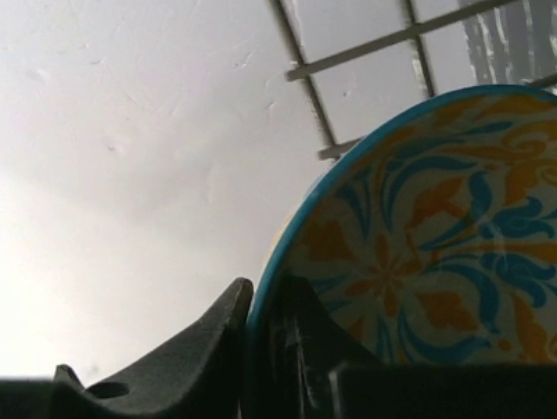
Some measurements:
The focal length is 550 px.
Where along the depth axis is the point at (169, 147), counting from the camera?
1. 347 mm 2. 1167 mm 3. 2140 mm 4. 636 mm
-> 4
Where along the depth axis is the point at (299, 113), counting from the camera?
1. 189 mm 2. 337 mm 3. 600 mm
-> 3
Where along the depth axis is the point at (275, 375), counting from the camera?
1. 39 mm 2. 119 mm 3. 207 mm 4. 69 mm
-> 2
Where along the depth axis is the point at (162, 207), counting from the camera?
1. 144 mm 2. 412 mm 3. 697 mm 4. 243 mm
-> 3
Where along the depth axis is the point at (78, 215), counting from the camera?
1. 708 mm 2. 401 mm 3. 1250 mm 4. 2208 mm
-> 1
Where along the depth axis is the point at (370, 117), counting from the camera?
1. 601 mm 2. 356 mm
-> 1
